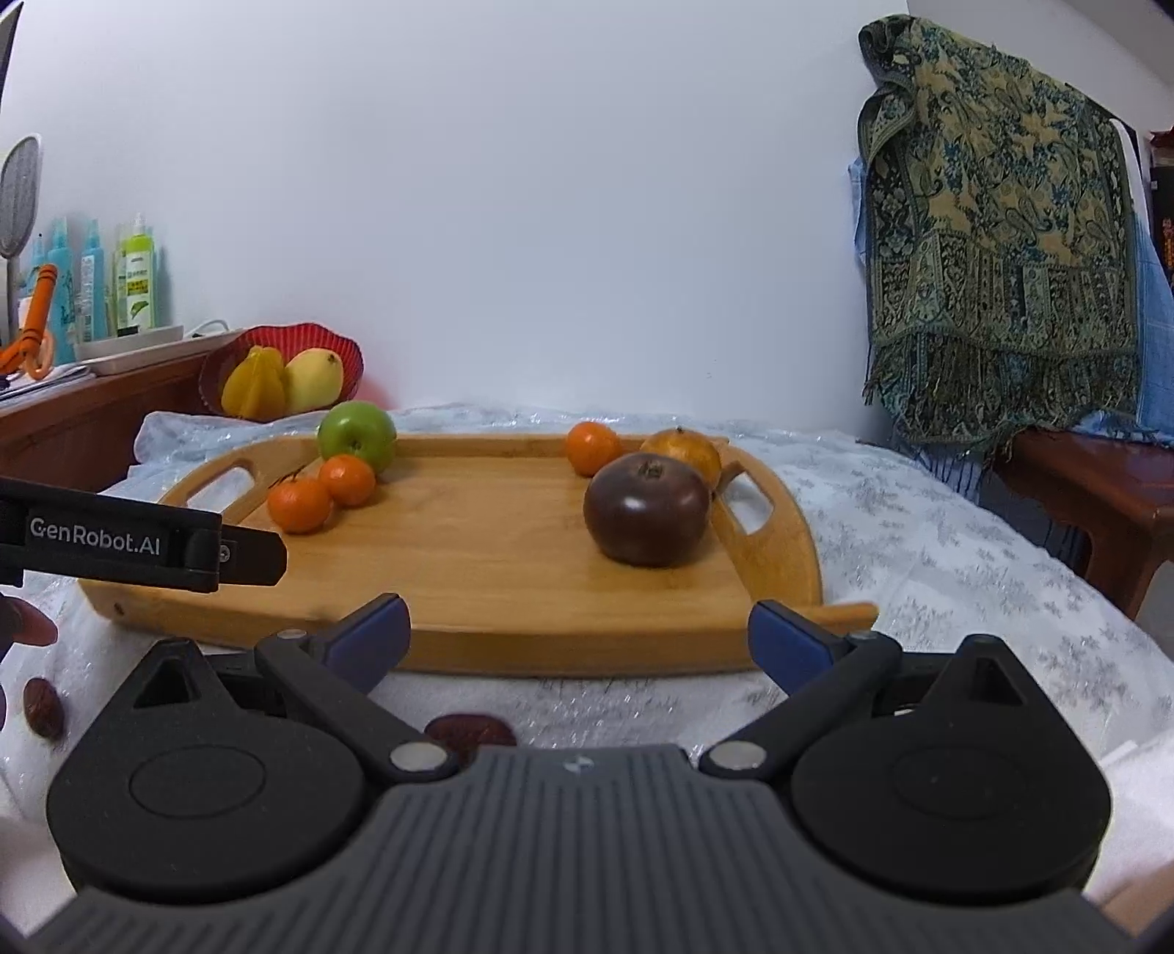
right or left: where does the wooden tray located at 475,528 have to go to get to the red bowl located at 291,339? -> left
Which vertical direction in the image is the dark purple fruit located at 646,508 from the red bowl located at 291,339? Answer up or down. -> down
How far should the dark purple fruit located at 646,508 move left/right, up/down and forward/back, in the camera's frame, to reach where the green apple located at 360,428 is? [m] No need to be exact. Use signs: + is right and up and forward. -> (-0.18, 0.05, 0.09)
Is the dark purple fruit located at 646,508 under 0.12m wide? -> yes
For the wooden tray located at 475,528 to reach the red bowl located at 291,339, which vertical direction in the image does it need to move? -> up
